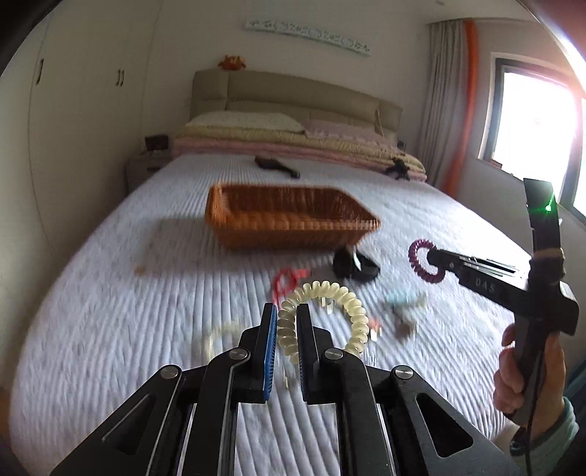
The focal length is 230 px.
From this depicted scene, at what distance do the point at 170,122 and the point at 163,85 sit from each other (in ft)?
1.21

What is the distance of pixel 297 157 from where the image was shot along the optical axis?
1.22 metres

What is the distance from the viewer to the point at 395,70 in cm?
153.9

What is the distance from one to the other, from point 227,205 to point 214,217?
148 millimetres

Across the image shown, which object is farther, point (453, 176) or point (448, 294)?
point (453, 176)

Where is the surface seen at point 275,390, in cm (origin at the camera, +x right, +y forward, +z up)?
(-1.1, 17.5, -12.6)

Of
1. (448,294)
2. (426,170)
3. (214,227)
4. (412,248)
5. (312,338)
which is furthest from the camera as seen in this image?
(426,170)

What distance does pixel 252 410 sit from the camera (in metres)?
0.16

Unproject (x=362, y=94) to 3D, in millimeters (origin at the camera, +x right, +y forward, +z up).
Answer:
(658, 1591, 1391)

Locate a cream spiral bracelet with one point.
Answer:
[330, 315]

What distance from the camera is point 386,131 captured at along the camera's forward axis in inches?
70.35

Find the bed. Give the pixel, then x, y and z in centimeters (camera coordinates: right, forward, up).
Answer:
(110,293), at (-23.4, 22.6, -5.7)

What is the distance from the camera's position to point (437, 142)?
5.699 feet

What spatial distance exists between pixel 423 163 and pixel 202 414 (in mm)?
2609

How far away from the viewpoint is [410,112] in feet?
5.97

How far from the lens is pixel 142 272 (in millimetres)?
271

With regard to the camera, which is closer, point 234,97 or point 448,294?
point 448,294

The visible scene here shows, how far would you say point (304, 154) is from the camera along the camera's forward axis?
122.4cm

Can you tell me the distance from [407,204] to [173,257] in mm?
806
